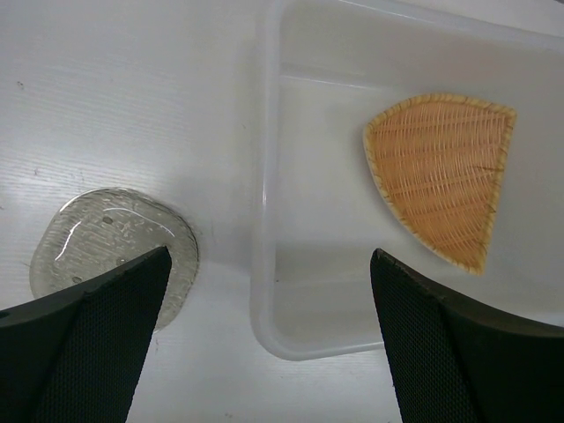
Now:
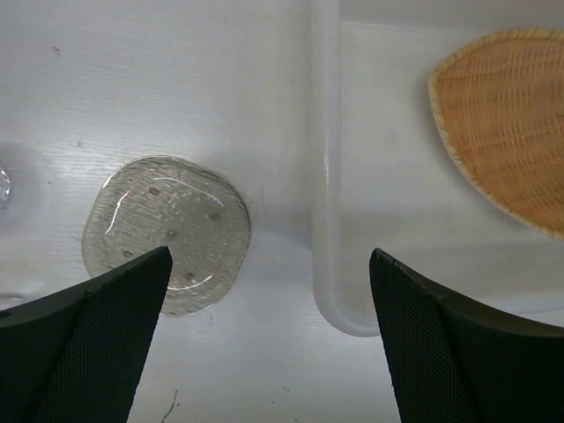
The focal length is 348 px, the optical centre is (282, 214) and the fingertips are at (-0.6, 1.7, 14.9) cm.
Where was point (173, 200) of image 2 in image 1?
[125, 229]
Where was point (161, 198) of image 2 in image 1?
[114, 227]
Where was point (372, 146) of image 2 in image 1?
[313, 187]
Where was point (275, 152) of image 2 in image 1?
[225, 186]
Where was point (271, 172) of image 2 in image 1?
[221, 204]
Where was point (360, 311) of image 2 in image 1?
[292, 336]
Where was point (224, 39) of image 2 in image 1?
[182, 84]
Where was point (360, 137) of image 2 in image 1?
[303, 178]
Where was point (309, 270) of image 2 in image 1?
[248, 295]
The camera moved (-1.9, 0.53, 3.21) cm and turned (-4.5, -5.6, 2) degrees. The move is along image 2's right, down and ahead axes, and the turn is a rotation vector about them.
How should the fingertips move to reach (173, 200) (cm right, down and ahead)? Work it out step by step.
Match in image 1: (125, 229)
Lens distortion: small
Corrected for the turn = (125, 229) rotated by (4.5, 5.6, -2) degrees = (165, 206)
Disparity in x = 165 - 173 = -8 px, too small to triangulate
Estimated depth ≈ 33.3 cm
Right of the camera = (x - centre x) × depth / focal length = (173 - 282) × 33.3 / 348 = -10.4 cm
Down from the camera = (y - centre y) × depth / focal length = (200 - 214) × 33.3 / 348 = -1.3 cm
From the fingertips = (right, down, depth) - fingertips = (-10.4, -1.3, 33.3) - (-0.6, 1.7, 14.9) = (-9.8, -3.0, 18.4) cm
If I closed now, would that point be between the fingertips? no
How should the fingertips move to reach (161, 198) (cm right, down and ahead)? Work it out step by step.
Match in image 1: (114, 227)
Lens distortion: small
Corrected for the turn = (114, 227) rotated by (4.5, 5.6, -2) degrees = (154, 205)
Disparity in x = 154 - 161 = -7 px, too small to triangulate
Estimated depth ≈ 33.1 cm
Right of the camera = (x - centre x) × depth / focal length = (161 - 282) × 33.1 / 348 = -11.5 cm
Down from the camera = (y - centre y) × depth / focal length = (198 - 214) × 33.1 / 348 = -1.5 cm
From the fingertips = (right, down, depth) - fingertips = (-11.5, -1.5, 33.1) - (-0.6, 1.7, 14.9) = (-10.9, -3.2, 18.2) cm
If I closed now, would that point be between the fingertips? no
